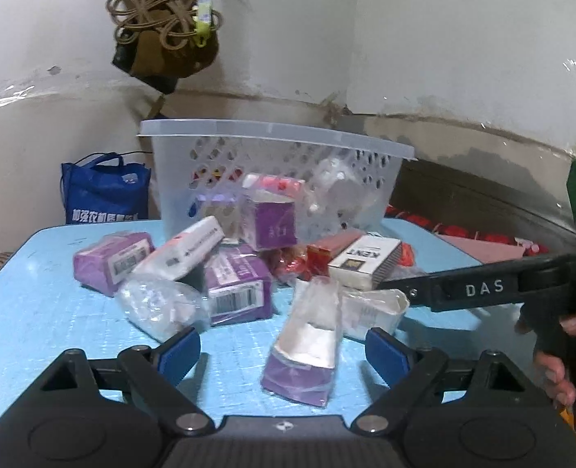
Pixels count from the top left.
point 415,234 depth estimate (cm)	45
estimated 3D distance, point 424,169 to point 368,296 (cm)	104
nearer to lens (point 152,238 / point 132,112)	point 152,238
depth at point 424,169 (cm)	106
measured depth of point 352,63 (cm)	130
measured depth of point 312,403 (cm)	13
